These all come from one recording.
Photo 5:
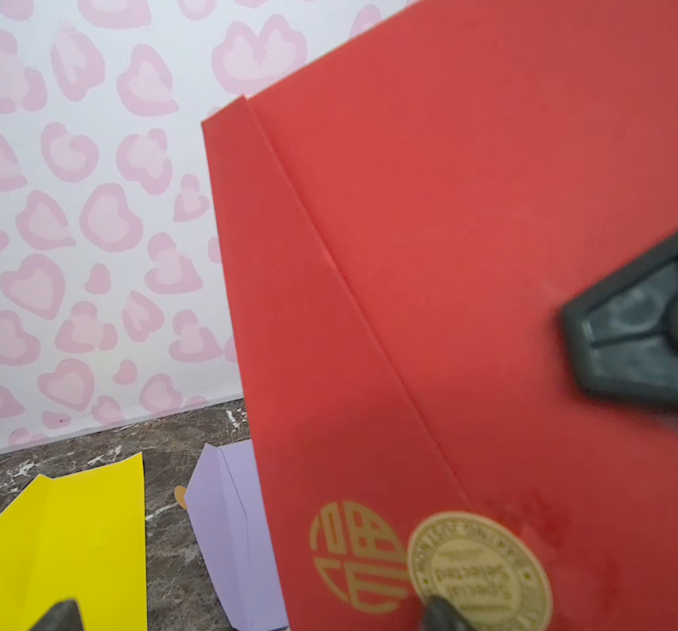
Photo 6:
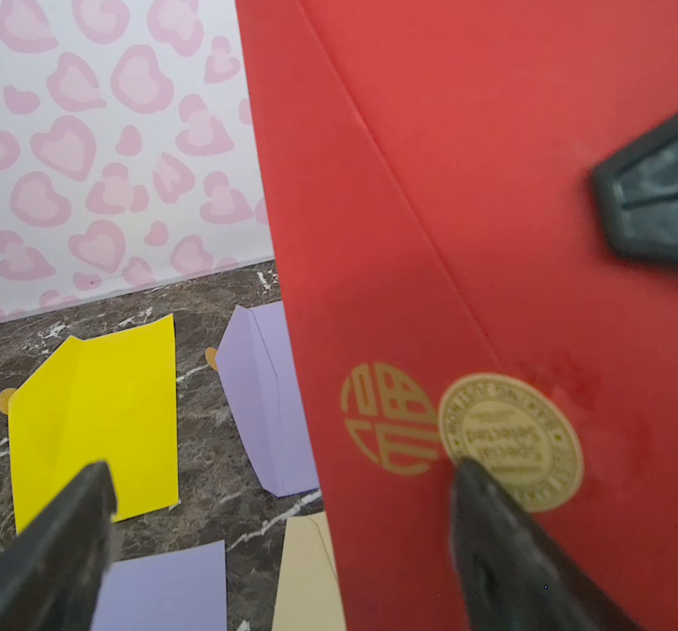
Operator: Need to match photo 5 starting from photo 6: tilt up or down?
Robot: Up.
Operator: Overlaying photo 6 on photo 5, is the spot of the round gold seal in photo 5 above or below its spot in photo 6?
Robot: Below.
